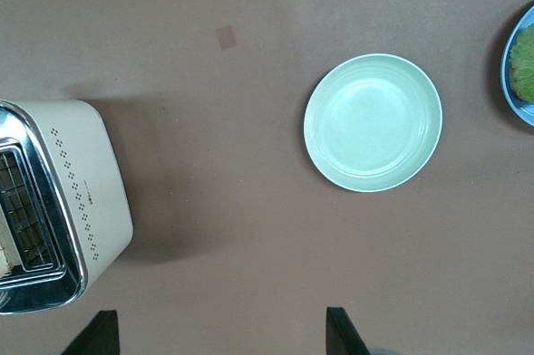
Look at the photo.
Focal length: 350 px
Query: With depth held fixed, what translation aligns the gripper with the plate at x=373, y=120 (mm)?
Result: right: 199, up: 124
Query: Say the depth of the plate at x=373, y=120. [mm] Leave out the unit.
Result: 521
Query: lateral delta fingertips to the toaster at x=43, y=155
[mm]
Result: left: 210
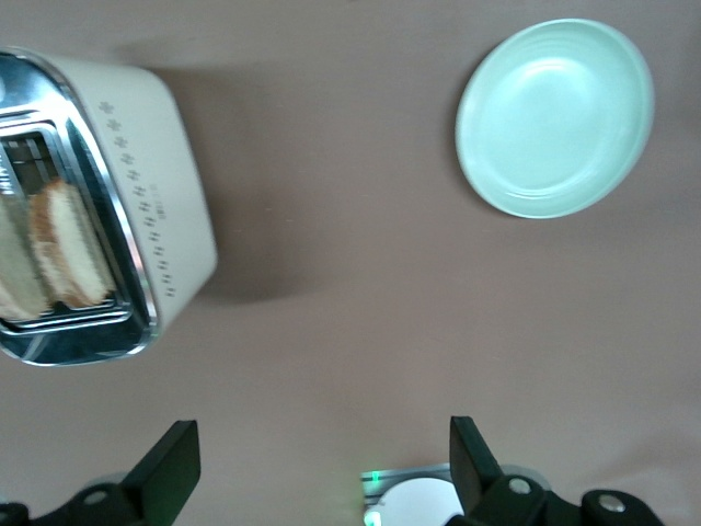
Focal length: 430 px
Query: With depth held fixed, what translation aligns the gripper with the plate at x=555, y=110 (mm)?
Result: right: 227, up: 205
Query: Say the depth of the toaster at x=95, y=126. [mm] Leave out the unit.
Result: 309
Query: lateral delta fingertips to the slice at x=69, y=254
[mm]
Result: left: 198
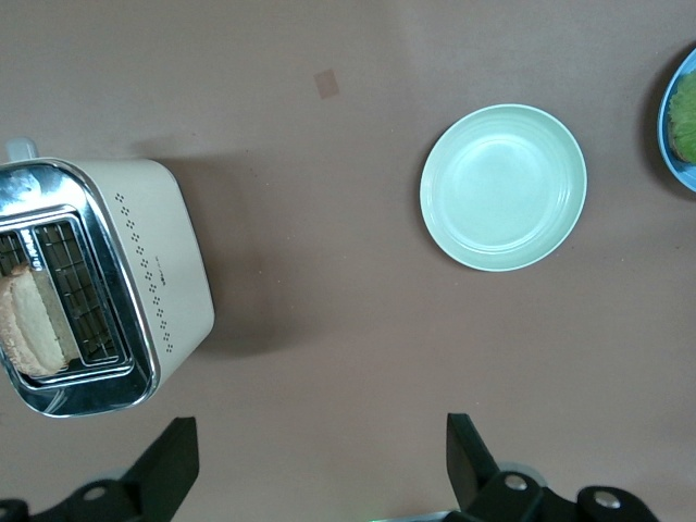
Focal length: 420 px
Query: With depth held fixed, what translation aligns the gripper with the toaster at x=104, y=225 (mm)?
Result: left: 210, up: 79
Query: Say the depth of the toaster at x=104, y=225. [mm] Leave out the unit.
Result: 373
Query: lateral delta fingertips to the green plate at x=504, y=184
[mm]
Result: right: 198
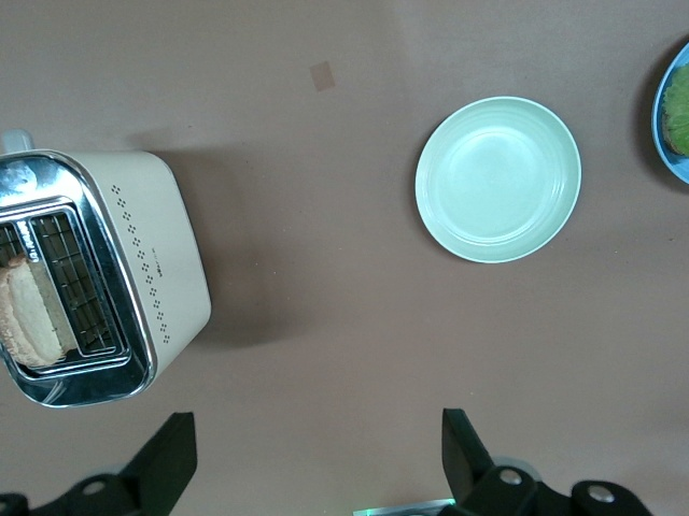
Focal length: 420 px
Query: With depth held fixed, what translation aligns the gripper with the green plate at x=498, y=172 (mm)?
Result: right: 197, up: 143
Query: Say the depth of the green plate at x=498, y=172. [mm] Leave out the unit.
Result: 515
Query: lateral delta fingertips to the toaster at x=97, y=220
[mm]
Result: left: 214
